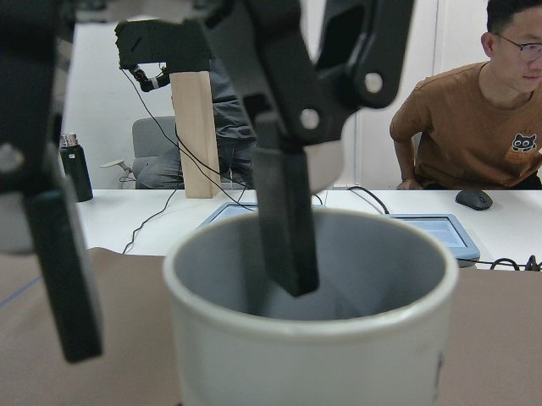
> Camera distance of the point at column 458, row 20 in m? Just the number.
2.136
> depth check: the point at column 51, row 246 vs the point at column 196, row 283, which is farther
point at column 196, row 283
> depth from camera for the point at column 286, row 387
I need it in m. Just the number.
0.089
